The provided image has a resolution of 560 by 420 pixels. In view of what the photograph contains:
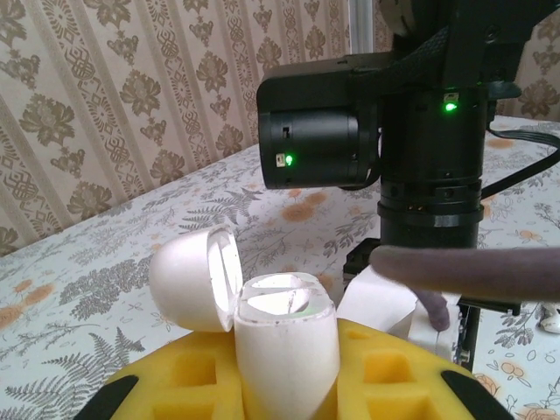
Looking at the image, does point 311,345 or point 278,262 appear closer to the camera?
point 311,345

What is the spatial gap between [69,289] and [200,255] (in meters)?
0.42

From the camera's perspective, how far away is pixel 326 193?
505 millimetres

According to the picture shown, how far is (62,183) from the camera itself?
0.52m

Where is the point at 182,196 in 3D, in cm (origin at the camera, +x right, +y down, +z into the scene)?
(-16.8, -2.4, 56.8)

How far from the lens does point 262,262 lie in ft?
1.29

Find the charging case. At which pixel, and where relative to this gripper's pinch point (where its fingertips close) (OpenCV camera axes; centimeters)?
(284, 336), offset (-0.1, -1.3, -3.5)

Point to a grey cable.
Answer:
(525, 136)

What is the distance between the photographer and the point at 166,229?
0.49m

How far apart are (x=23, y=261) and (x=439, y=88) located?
0.55 metres

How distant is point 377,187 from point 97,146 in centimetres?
44.0

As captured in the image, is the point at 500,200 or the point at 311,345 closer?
the point at 311,345

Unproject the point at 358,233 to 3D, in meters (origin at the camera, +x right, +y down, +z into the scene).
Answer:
(0.091, 0.027, 0.413)

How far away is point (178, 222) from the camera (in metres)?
0.50

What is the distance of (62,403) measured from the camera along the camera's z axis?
0.28 metres

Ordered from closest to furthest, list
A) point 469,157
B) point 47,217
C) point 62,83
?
point 469,157
point 62,83
point 47,217

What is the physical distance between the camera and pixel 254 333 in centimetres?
6.0

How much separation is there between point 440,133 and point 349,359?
0.14m

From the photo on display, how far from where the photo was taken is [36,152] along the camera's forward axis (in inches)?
19.16
